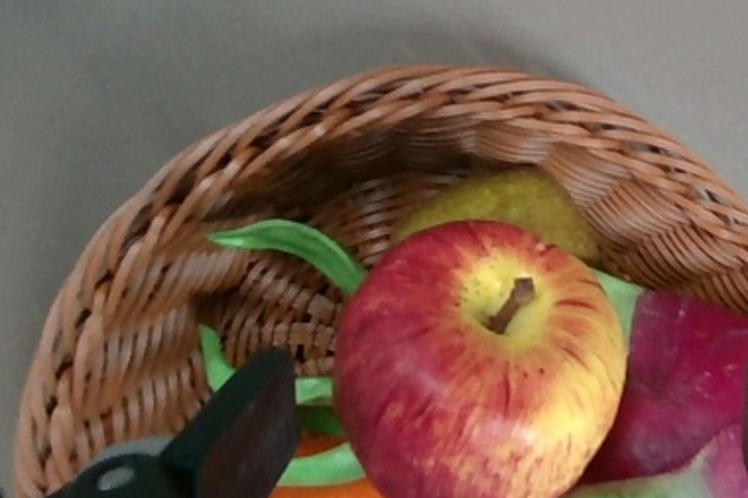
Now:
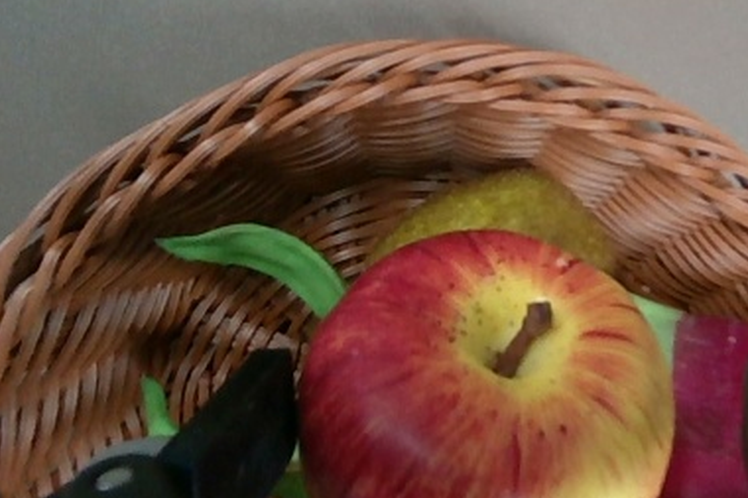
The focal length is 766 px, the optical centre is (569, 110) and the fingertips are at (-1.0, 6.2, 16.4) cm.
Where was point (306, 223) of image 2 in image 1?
[346, 204]
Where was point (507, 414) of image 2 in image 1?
[500, 360]
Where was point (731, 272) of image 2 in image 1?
[697, 268]
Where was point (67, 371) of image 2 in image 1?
[156, 312]
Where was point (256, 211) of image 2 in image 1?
[310, 193]
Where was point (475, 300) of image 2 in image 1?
[474, 275]
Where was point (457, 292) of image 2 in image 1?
[460, 269]
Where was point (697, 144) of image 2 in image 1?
[676, 163]
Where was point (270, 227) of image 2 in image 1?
[301, 219]
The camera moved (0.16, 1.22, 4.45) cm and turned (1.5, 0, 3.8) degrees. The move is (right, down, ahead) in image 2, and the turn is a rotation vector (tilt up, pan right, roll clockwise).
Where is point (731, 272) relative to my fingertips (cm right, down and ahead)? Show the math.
Match in image 1: (697, 268)
Lens distortion: small
With the camera's turn undone = (697, 268) rotated by (-1.5, 0, -3.8) degrees = (709, 280)
Parallax in x = 709 - 731 = -22 px
Pixels from centre = 709 - 569 = 140 px
Depth = (focal length * move right - pixels from centre * move ahead) / parallax = (766 * 0.16 - 140 * 4.45) / (-22) = (122.56 - 623) / (-22) = -500.44 / (-22) = 22.7 cm
Right of the camera = (x - centre x) * depth / focal length = (731 - 569) * 22.7 / 766 = 4.8 cm
Down from the camera = (y - centre y) * depth / focal length = (272 - 110) * 22.7 / 766 = 4.8 cm
Offset = (right, down, depth) - fingertips = (4.8, 4.8, 22.7) - (-1.0, 6.2, 16.4) = (5.8, -1.4, 6.3) cm
Between the fingers? no
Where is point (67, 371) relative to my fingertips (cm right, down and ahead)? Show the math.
Match in image 1: (156, 312)
Lens distortion: small
With the camera's turn undone = (156, 312) rotated by (-1.5, 0, -3.8) degrees = (168, 361)
Parallax in x = 168 - 67 = 101 px
Pixels from centre = 168 - 569 = -401 px
Depth = (focal length * move right - pixels from centre * move ahead) / parallax = (766 * 0.16 - (-401) * 4.45) / 101 = (122.56 - (-1784.45)) / 101 = 1907.01 / 101 = 18.9 cm
Right of the camera ≈ -12.6 cm
Down from the camera ≈ 6.5 cm
Offset = (right, down, depth) - fingertips = (-12.6, 6.5, 18.9) - (-1.0, 6.2, 16.4) = (-11.6, 0.3, 2.5) cm
Between the fingers? no
